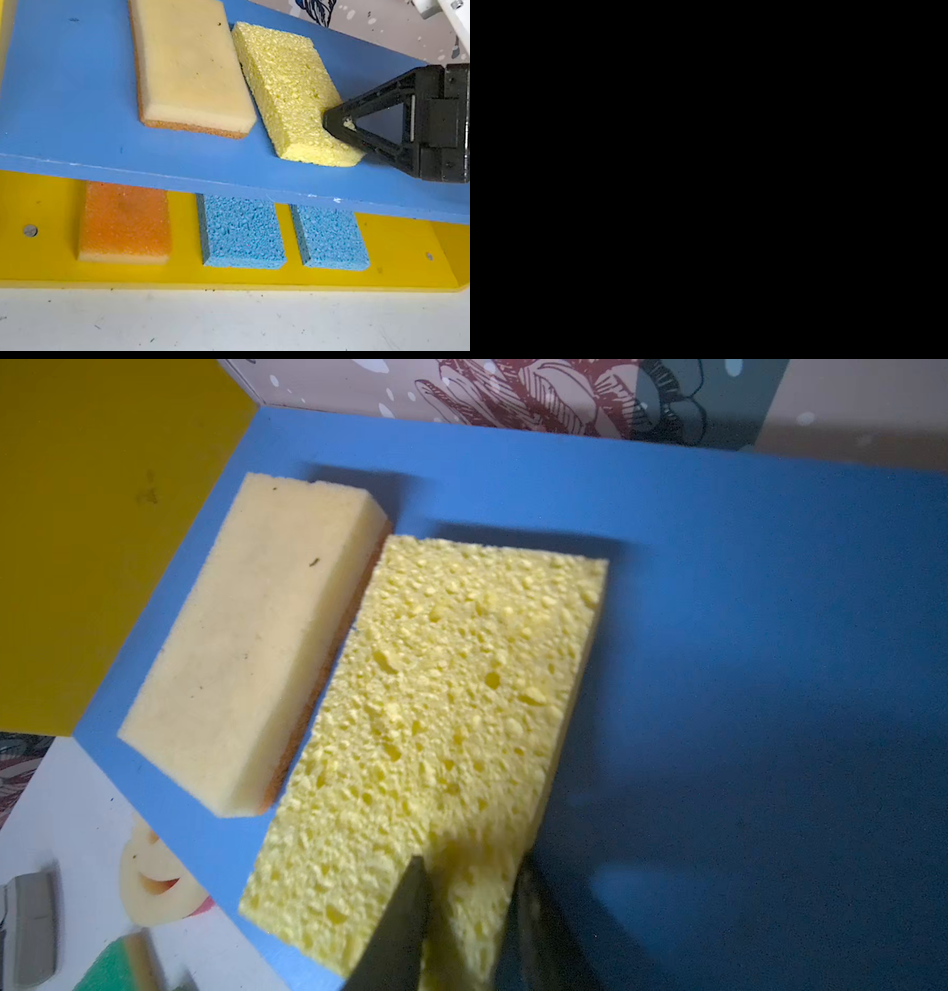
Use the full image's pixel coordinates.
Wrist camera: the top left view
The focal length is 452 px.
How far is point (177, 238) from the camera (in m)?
0.390
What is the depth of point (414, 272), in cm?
50.6
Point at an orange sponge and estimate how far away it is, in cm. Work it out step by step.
Location: (123, 223)
Opposite edges: (80, 220), (170, 229)
Apparent size = √((170 - 80)² + (229 - 220)²) = 90 px
Physical size ≈ 6.8 cm
Distance = focal length × physical size / apparent size = 452 × 6.8 / 90 = 34.2 cm
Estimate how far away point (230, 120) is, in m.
0.286
